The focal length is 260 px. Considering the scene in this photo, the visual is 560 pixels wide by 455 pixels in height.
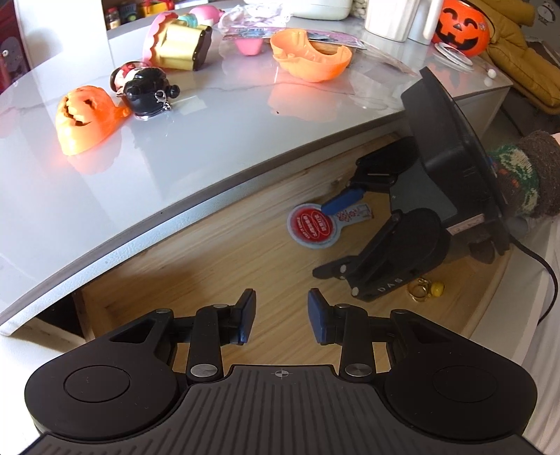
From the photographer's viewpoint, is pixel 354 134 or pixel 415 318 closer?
pixel 415 318

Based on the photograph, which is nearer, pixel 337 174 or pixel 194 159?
pixel 194 159

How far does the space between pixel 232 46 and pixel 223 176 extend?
0.184 metres

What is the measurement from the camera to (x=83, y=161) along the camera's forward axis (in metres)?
0.113

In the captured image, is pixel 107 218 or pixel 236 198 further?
pixel 236 198

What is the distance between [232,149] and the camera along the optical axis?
12.0cm

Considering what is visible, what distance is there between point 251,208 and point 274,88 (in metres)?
0.120

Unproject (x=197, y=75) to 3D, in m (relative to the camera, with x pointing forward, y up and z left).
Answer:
(0.165, 0.116, 0.062)

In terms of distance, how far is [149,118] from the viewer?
13.3cm

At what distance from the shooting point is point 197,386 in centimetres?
5.4

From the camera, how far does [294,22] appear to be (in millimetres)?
286

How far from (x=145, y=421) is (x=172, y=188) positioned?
0.089m

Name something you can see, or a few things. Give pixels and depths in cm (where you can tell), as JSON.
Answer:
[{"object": "pumpkin bucket", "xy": [460, 26]}, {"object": "grey tabletop", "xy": [146, 168], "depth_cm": 11.1}, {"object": "knitted sleeve", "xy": [524, 178]}, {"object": "black toy", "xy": [146, 93], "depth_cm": 11.8}, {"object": "orange shell", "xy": [309, 54], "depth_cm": 16.2}, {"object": "small yellow ring trinket", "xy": [427, 289]}]

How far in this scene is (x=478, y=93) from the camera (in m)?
0.246

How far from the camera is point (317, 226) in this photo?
0.926ft

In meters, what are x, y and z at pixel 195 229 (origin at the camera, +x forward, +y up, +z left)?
(0.222, 0.001, 0.074)

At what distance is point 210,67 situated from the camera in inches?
6.88

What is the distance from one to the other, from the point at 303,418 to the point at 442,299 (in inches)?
10.90
